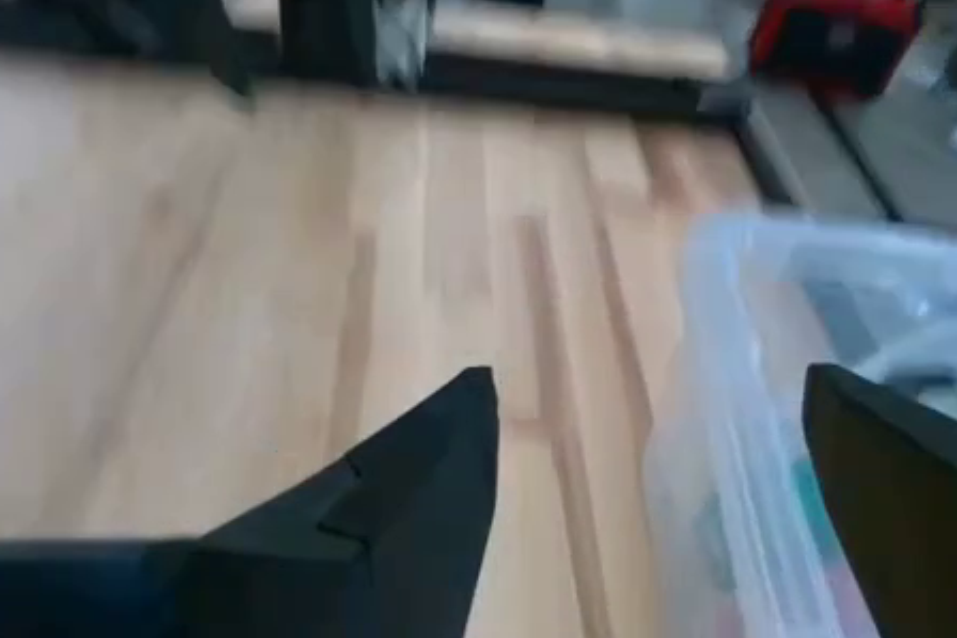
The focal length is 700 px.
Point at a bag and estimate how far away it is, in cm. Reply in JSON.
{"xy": [834, 33], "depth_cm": 238.7}
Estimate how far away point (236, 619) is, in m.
0.041
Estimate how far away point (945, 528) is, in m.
0.072
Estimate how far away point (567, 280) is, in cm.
45.8
